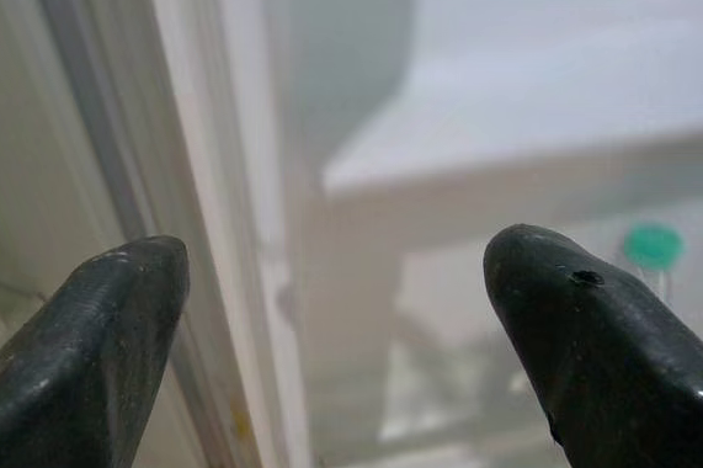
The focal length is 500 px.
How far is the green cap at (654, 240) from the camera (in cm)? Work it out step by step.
Real span ≈ 3.1 cm
Opposite edges: (649, 269), (657, 223)
Span in pixels = sqrt((657 - 649)^2 + (269 - 223)^2) = 47 px
Distance = focal length * real span / span in pixels = 500 * 3.1 / 47 = 33.0 cm
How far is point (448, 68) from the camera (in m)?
0.229
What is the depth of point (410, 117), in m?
0.237
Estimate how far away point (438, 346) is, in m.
0.374
